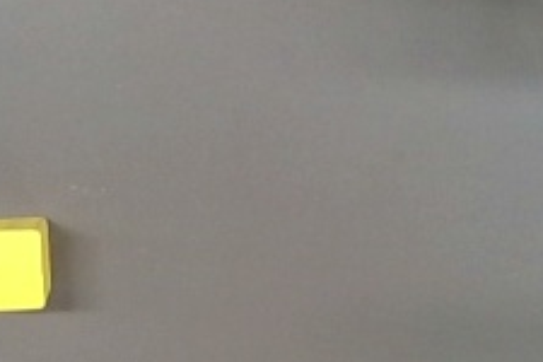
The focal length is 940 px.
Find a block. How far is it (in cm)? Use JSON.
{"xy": [6, 252], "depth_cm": 55.4}
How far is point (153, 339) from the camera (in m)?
0.617
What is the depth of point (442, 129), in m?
0.595
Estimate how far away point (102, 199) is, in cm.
60.6
